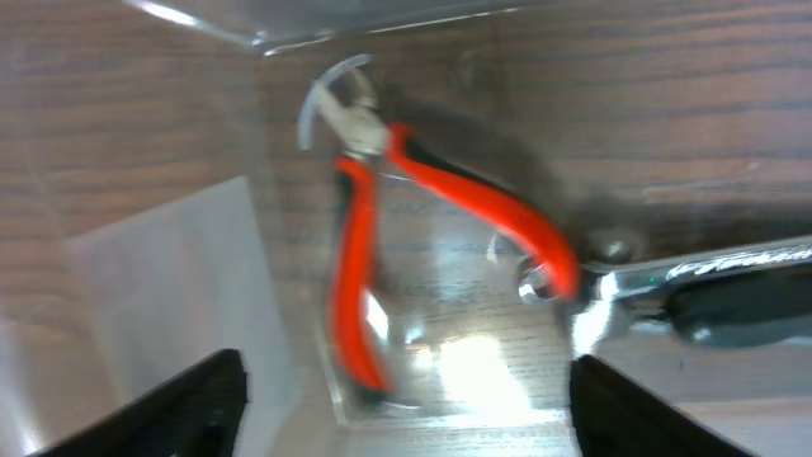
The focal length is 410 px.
For a grab at the centre of this view, which way would the grab be too far relative to the dark handle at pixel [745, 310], left or right?
left
If the camera image were mistakenly flipped horizontally, would the dark handle appear to the right or left of the gripper?
left
